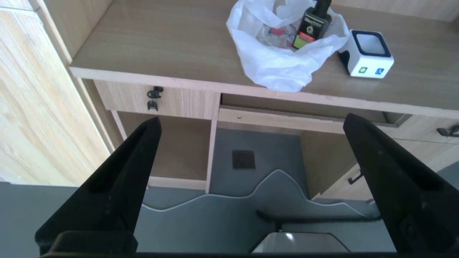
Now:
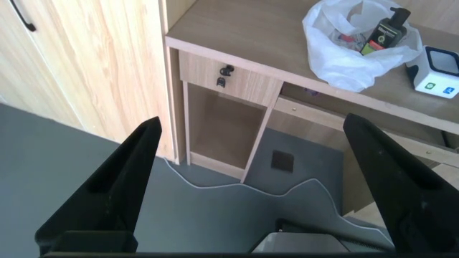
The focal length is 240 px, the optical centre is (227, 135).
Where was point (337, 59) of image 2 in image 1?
[270, 61]
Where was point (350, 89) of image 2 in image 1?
[290, 91]
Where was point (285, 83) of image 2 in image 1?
[222, 94]
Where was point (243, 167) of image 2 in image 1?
[204, 178]
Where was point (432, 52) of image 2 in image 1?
[358, 35]
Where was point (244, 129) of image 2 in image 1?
[198, 137]
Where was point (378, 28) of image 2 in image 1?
[304, 19]
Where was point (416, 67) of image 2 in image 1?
[347, 52]
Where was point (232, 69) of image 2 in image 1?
[160, 89]
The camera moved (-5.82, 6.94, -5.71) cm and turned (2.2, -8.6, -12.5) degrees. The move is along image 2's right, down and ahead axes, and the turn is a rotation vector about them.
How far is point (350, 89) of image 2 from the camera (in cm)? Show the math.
Match in image 1: (290, 91)
Lens distortion: small
Corrected for the turn = (290, 91) rotated by (-2.2, 8.6, 12.5) degrees = (337, 118)
Parallax in y = 118 - 89 = 29 px
Pixels from centre = 118 - 135 = -17 px
Depth = (focal length * move down - pixels from centre * move ahead) / parallax = (240 * 6.94 - (-17) * (-5.71)) / 29 = (1665.6 - 97.07) / 29 = 1568.53 / 29 = 54.1 cm
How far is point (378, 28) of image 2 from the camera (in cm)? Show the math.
Match in image 1: (304, 19)
Lens distortion: small
Corrected for the turn = (304, 19) rotated by (-2.2, 8.6, 12.5) degrees = (368, 47)
Parallax in y = 47 - 28 = 19 px
Pixels from centre = 47 - 135 = -88 px
Depth = (focal length * move down - pixels from centre * move ahead) / parallax = (240 * 6.94 - (-88) * (-5.71)) / 19 = (1665.6 - 502.48) / 19 = 1163.12 / 19 = 61.2 cm
